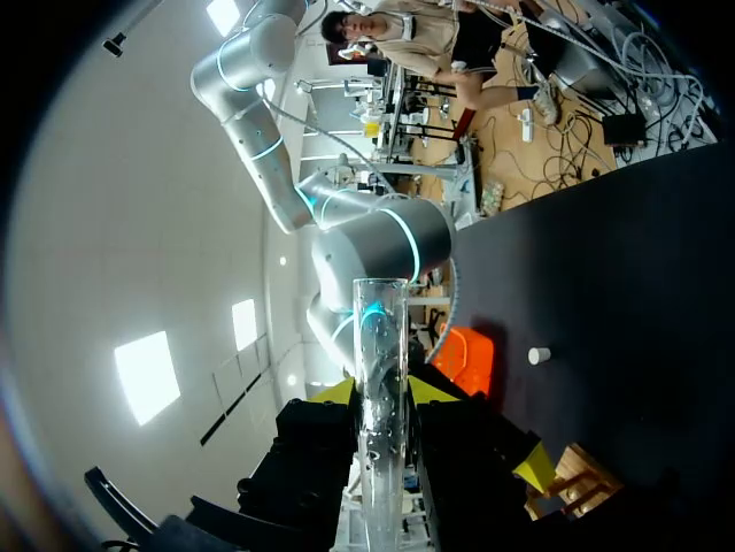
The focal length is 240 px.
For pixel (458, 179) and pixel (507, 351), how much farther from the camera is the first, in feet? Number only.
5.6
From this vantage point, how far off is pixel (283, 96), in feet? Number only.
10.4
Report the depth difference of pixel (278, 358) with respect to pixel (467, 119). Use feet. Number only.
6.8
What is the depth value of pixel (418, 309), in feet? Number only.
12.7
Is pixel (270, 244) more distant from the camera than 28 feet? Yes or no?
No
What's the straight distance from pixel (467, 119) over to pixel (270, 244), in feet? Number only.
10.8
From pixel (458, 179), how far is pixel (278, 358), in feet? Number only.
12.5
